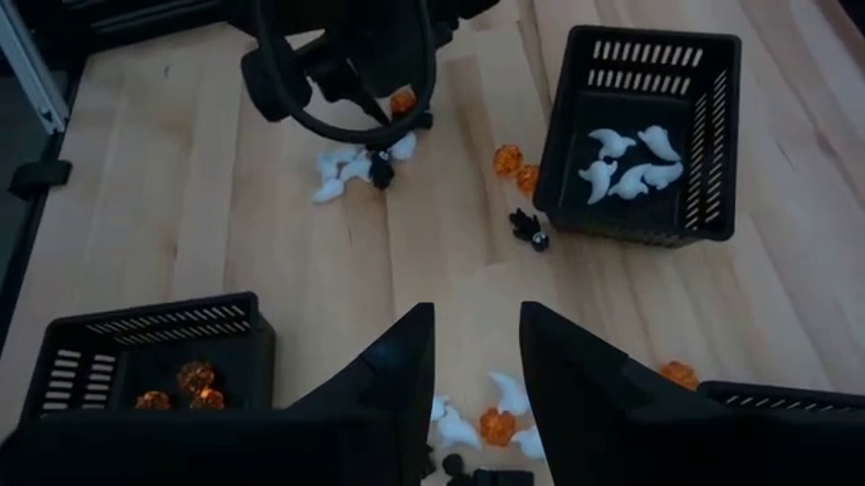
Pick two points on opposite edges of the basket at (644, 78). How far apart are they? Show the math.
Real span: about 11.2 cm
Edge pixels: (548, 131), (735, 143)
Apparent span = sqrt((735 - 548)^2 + (143 - 131)^2) = 187 px
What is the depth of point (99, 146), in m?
0.432
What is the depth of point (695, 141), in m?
0.317
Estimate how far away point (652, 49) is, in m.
0.319
